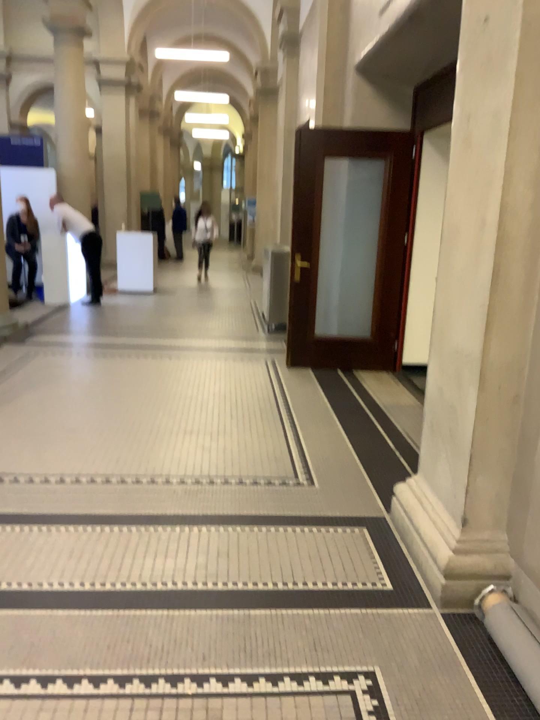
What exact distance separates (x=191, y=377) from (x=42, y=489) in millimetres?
1760

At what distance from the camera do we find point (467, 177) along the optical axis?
2289 mm

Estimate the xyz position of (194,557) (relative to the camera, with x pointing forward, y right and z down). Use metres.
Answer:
(2.58, -0.32, 0.88)

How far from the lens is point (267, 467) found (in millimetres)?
3434

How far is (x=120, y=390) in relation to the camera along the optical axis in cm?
444

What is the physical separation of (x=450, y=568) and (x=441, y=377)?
0.77 m

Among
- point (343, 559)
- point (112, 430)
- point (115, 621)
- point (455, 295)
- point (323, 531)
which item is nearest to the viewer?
point (115, 621)

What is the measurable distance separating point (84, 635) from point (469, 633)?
4.51 ft

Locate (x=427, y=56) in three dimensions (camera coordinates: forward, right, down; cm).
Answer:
(436, 115, -214)

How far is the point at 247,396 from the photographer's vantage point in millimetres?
4406

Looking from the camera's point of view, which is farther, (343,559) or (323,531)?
(323,531)

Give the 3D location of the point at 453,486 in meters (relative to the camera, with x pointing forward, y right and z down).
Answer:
(2.44, 0.74, 0.54)

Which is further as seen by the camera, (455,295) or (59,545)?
(59,545)

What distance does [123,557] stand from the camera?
2576mm

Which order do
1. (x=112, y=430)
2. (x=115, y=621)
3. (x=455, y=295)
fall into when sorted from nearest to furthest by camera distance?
(x=115, y=621) < (x=455, y=295) < (x=112, y=430)

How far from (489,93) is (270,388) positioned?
9.32 ft

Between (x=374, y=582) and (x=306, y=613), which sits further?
(x=374, y=582)

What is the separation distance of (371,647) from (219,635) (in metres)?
0.53

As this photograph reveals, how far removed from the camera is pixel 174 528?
9.14 ft

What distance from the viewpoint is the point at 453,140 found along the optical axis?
2404 mm

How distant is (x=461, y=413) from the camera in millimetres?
2359

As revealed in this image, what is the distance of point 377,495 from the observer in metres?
3.21

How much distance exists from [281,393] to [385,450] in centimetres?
106
